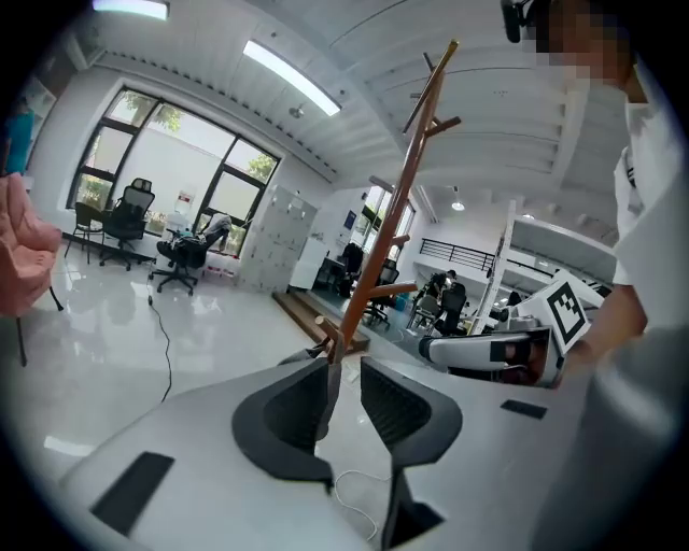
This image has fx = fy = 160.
At what distance from the camera does the spot at pixel <462, 269> appear?

Roughly 6.01 m.

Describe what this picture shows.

A fisheye view from a gripper with dark jaws shows a wooden coat stand in a bright, white office with office chairs, large windows and a person in a white shirt at the right.

Who's closer to the camera, the spot at pixel <329, 260> or the spot at pixel <476, 287>?

The spot at pixel <329, 260>.

the spot at pixel <249, 252> vs the spot at pixel <245, 355>, which is further away

The spot at pixel <249, 252>.

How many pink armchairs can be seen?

There is one pink armchair.

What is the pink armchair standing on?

The shiny pale floor

I need to know if the coat stand at <393, 226> is closer than 0.2 m to the camera. Reply YES or NO.

NO.

